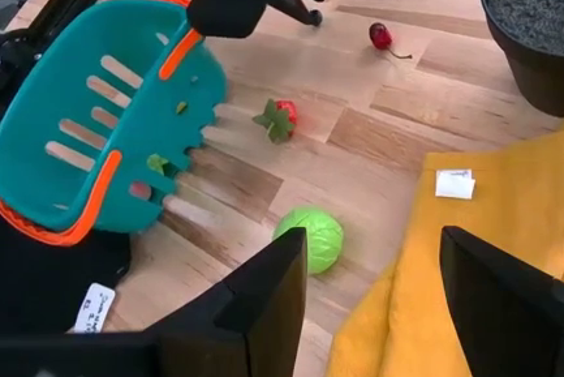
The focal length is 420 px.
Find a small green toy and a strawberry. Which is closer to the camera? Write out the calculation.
Small green toy: at (306, 217), depth: about 30.6 cm
Strawberry: at (276, 119), depth: about 36.4 cm
Depths: 30.6 < 36.4
Closer: small green toy
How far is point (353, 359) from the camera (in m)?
0.28
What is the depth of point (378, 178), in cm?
34.1
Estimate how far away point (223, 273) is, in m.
0.36
